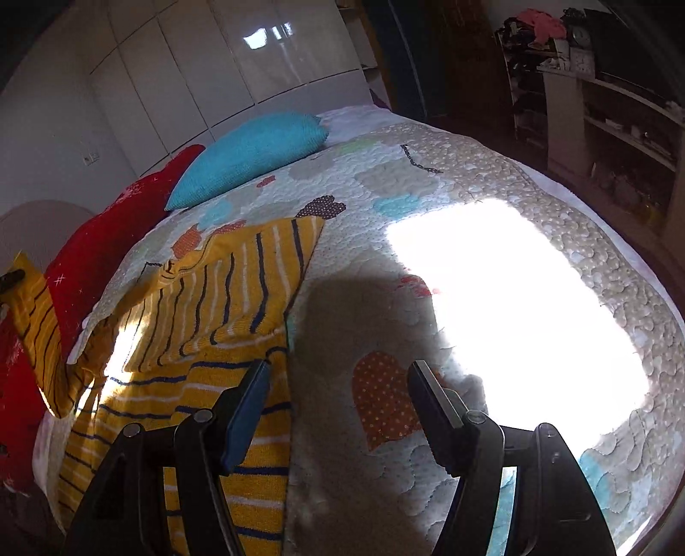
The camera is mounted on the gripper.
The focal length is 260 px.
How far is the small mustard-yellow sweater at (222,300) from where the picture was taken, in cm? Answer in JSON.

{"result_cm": 25.0}

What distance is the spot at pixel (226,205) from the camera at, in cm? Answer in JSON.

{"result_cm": 48.5}

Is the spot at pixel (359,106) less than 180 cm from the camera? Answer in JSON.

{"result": true}

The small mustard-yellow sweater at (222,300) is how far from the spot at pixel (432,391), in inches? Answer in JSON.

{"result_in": 8.8}

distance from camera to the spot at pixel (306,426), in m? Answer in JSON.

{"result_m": 0.149}

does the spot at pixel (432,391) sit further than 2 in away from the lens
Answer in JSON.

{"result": true}

